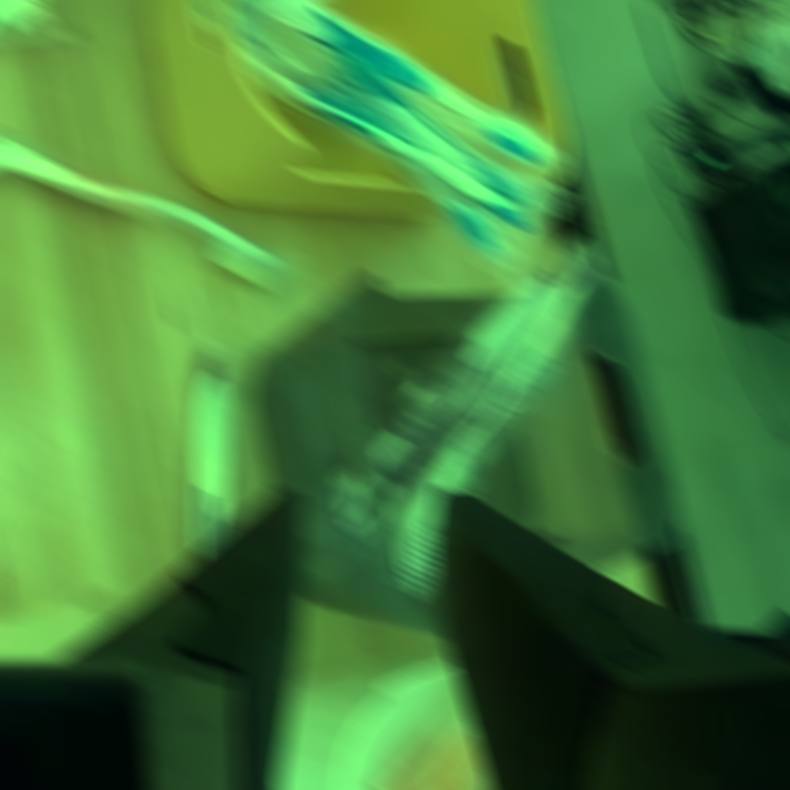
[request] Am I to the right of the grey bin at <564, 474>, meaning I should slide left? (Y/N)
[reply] N
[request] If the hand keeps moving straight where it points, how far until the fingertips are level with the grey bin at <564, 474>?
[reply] ~26.3cm
